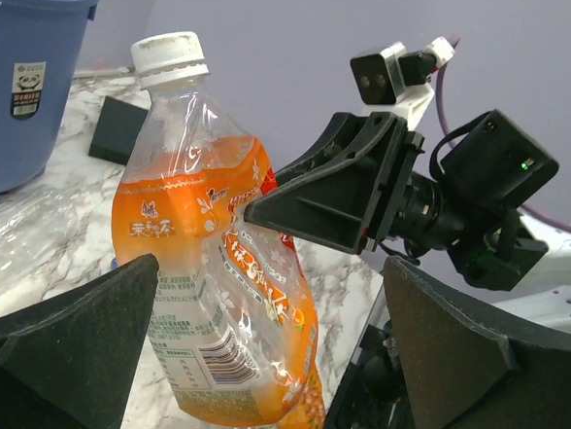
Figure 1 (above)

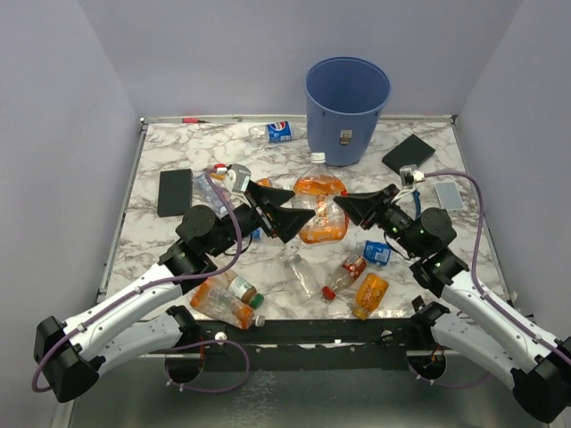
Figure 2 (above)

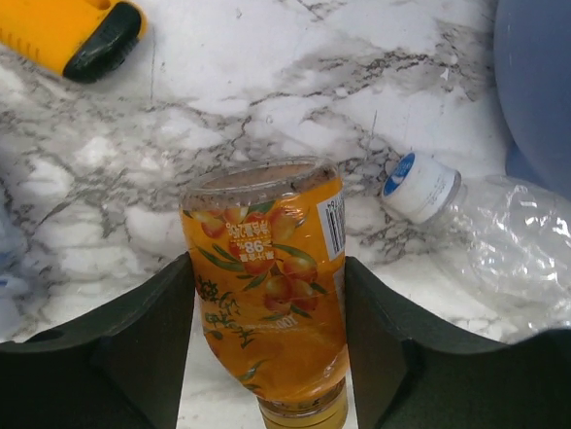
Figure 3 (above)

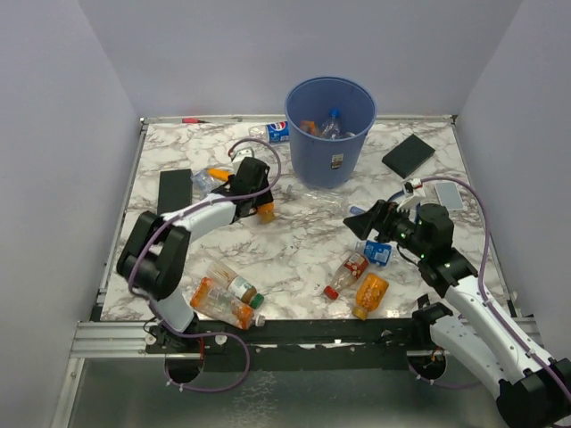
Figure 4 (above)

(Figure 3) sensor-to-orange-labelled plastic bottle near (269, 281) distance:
0.125m
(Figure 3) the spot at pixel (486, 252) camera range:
0.201m
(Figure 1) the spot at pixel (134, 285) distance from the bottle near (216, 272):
0.049m
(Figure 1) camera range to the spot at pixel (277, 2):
0.706m
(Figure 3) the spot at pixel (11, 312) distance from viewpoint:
0.142m
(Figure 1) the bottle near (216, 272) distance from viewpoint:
0.173m
